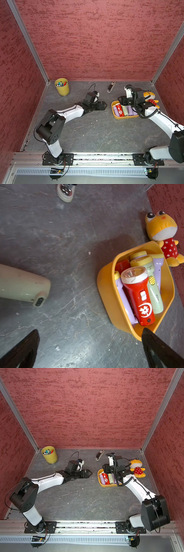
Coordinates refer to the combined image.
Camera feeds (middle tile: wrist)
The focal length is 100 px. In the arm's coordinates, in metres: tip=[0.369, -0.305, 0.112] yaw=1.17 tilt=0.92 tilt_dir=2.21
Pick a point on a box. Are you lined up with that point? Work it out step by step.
Box: at (105, 286)
Spot straight below the gripper: (58, 322)
Error right in the picture ≈ 0.075 m
Error up in the picture ≈ 0.059 m
Picture right, in the arm's axes = (cos(yaw), sin(yaw)) = (cos(1.17), sin(1.17)) = (0.390, 0.921)
Picture up, in the arm's axes = (-sin(yaw), cos(yaw)) = (-0.921, 0.390)
Move = error right · picture right + error up · picture up = 0.075 · (0.390, 0.921) + 0.059 · (-0.921, 0.390) = (-0.025, 0.092) m
New position = tip + move = (0.369, -0.305) + (-0.025, 0.092) = (0.344, -0.213) m
Distance to move = √((-0.025)² + 0.092²) = 0.095 m
Lined up (within 0.02 m)? 0.095 ≥ 0.02, so no
